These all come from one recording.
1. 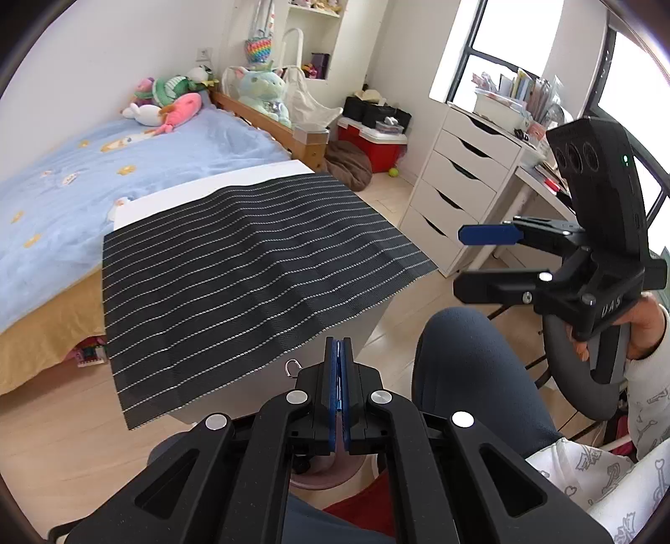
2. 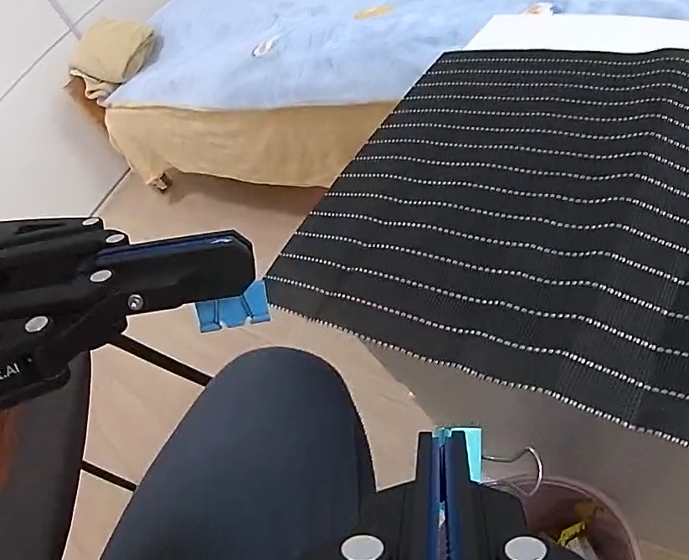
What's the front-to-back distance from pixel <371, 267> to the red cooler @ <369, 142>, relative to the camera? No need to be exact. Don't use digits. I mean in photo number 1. one hundred twelve centimetres
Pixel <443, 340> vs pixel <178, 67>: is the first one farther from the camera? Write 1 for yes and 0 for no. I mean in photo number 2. 0
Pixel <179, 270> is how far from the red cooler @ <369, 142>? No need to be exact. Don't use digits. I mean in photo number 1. one hundred fifty-two centimetres
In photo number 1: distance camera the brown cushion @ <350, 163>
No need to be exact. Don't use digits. one hundred forty-two centimetres
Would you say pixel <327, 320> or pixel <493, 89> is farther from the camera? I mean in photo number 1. pixel <493, 89>
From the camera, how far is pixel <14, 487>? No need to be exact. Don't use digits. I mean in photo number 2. forty-two centimetres
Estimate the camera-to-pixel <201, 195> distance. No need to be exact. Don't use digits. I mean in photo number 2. one hundred fifty-eight centimetres
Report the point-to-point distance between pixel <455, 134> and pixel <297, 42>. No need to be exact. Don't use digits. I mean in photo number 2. fifty-seven centimetres
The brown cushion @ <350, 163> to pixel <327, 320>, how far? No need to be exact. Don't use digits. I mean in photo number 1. one hundred thirty-nine centimetres
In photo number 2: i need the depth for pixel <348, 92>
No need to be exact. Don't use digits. seventy-four centimetres
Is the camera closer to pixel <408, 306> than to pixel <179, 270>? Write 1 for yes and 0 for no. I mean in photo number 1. 0
